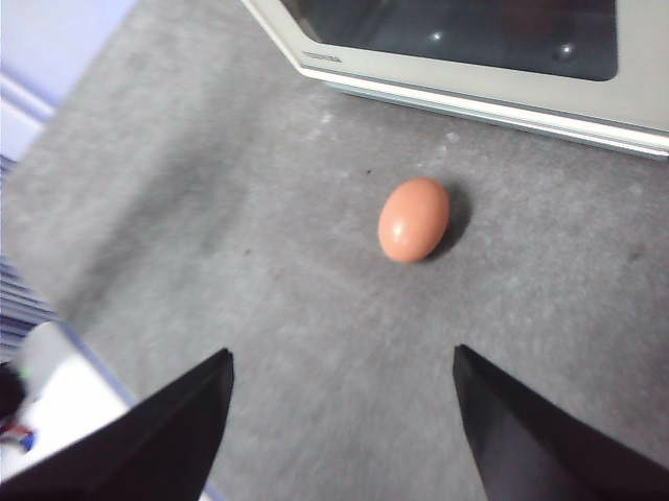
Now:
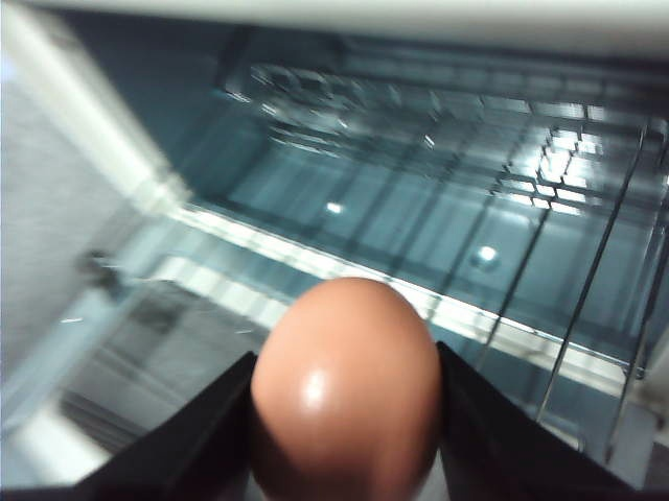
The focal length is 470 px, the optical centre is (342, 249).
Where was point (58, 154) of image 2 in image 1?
[203, 33]
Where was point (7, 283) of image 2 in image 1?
[191, 134]
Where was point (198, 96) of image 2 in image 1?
out of view
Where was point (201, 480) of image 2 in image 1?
on the gripper
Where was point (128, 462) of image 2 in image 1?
on the gripper
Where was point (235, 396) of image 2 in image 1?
on the gripper
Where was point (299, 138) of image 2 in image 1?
out of view
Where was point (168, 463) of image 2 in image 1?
on the gripper
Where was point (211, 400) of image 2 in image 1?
on the gripper
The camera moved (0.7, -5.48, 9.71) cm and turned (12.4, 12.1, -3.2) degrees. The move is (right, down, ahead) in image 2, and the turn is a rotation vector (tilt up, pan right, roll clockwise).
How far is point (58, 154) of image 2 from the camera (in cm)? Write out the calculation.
Match in image 1: (203, 33)
Lens distortion: small
Without the rotation = (203, 33) rotated by (-12.4, -12.1, 3.2) degrees = (112, 124)
Shift in x = 112 - 58 = 54 px
Pixels from centre = 112 - 342 = -230 px
Depth = (focal length · move right - pixels from centre · move ahead) / shift = (470 · 0.7 - (-230) · 9.71) / 54 = (329 - (-2233.3)) / 54 = 2562.3 / 54 = 47.5 cm
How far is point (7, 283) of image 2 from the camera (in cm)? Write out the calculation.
Match in image 1: (191, 134)
Lens distortion: small
Without the rotation = (191, 134) rotated by (-12.4, -12.1, 3.2) degrees = (83, 221)
Shift in x = 83 - 7 = 76 px
Pixels from centre = 83 - 342 = -259 px
Depth = (focal length · move right - pixels from centre · move ahead) / shift = (470 · 0.7 - (-259) · 9.71) / 76 = (329 - (-2514.89)) / 76 = 2843.89 / 76 = 37.4 cm
